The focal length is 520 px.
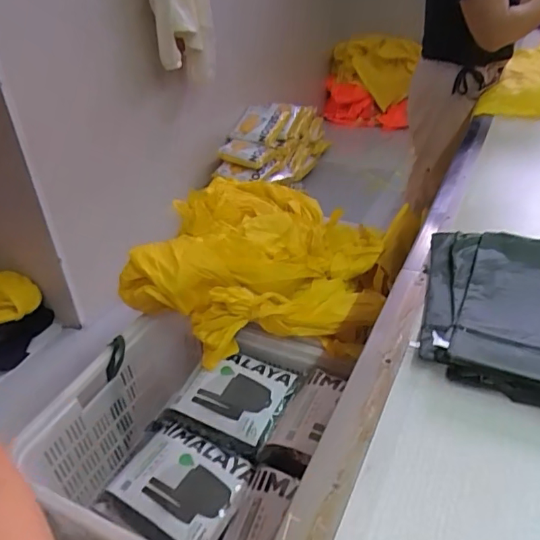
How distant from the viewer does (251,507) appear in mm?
995

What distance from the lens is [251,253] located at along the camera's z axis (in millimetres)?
1323

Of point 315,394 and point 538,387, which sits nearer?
point 538,387

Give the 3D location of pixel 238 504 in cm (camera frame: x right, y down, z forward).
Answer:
(-6.2, 46.5, 102.7)

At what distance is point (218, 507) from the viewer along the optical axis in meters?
1.027

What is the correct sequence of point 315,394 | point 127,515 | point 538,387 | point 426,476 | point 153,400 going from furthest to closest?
point 153,400, point 315,394, point 127,515, point 538,387, point 426,476

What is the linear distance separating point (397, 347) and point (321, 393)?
0.513 metres

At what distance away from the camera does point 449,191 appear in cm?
100.6

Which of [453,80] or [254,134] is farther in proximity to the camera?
[254,134]

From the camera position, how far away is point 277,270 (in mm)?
1325

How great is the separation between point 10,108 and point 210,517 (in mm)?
1243

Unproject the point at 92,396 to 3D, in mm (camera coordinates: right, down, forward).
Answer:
(-419, 299, 1224)

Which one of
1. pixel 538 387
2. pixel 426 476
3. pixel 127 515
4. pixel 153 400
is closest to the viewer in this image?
pixel 426 476

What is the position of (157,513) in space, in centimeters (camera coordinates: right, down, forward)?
(-22.3, 48.3, 102.6)

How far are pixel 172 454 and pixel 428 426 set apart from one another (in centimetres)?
71.6

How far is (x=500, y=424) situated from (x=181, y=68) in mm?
1777

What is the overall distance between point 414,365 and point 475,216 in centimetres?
40.3

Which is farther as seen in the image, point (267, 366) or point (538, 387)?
point (267, 366)

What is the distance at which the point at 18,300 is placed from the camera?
183.9cm

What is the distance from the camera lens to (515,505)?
1.566ft

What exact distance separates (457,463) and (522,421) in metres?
0.093

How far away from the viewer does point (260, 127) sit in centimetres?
243.8

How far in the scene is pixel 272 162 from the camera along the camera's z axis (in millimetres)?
2373
